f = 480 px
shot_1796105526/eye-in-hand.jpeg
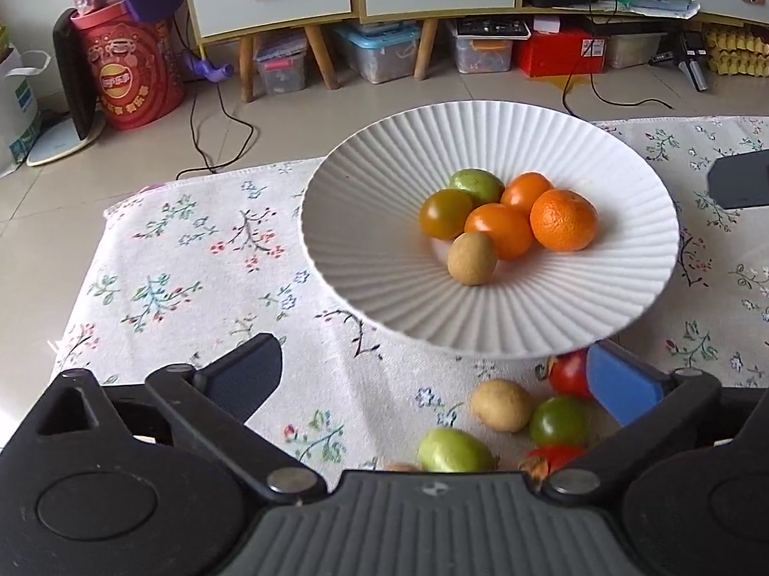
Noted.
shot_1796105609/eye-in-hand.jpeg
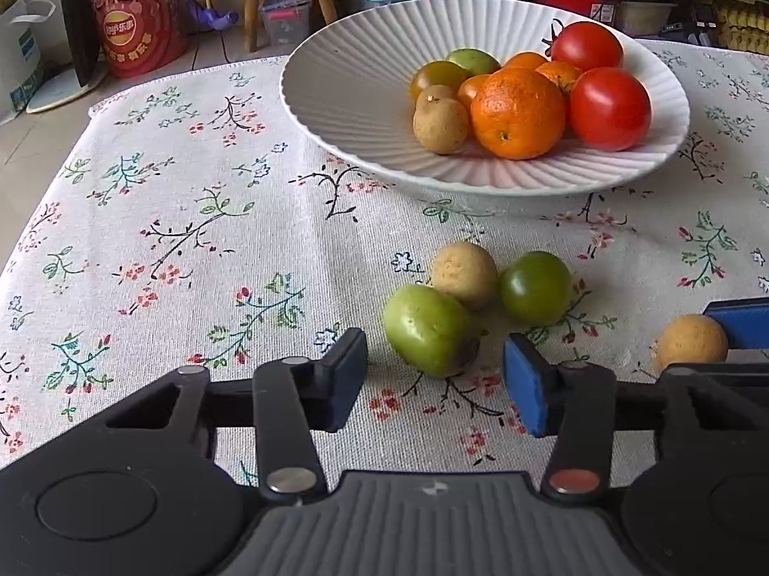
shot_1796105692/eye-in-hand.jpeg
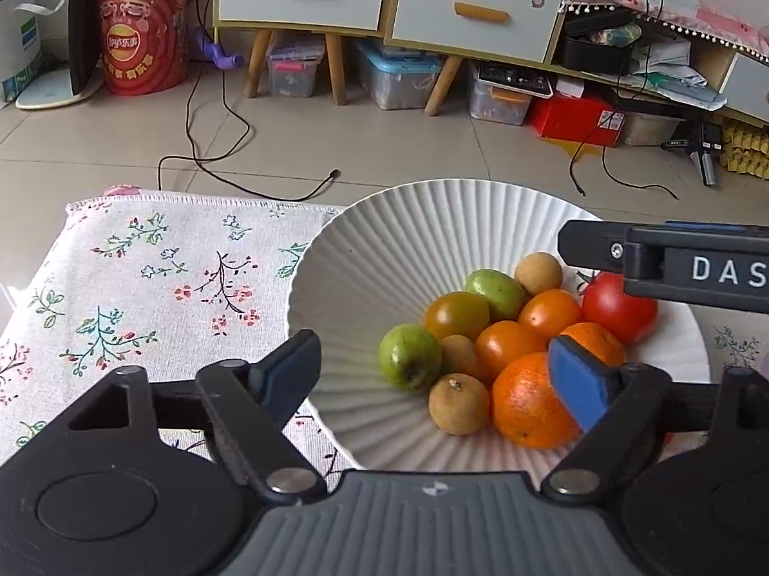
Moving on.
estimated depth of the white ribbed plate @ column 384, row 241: 250 millimetres.
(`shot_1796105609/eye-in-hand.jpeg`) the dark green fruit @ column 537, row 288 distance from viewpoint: 159 millimetres.
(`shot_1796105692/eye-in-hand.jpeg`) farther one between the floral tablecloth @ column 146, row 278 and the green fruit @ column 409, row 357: The floral tablecloth.
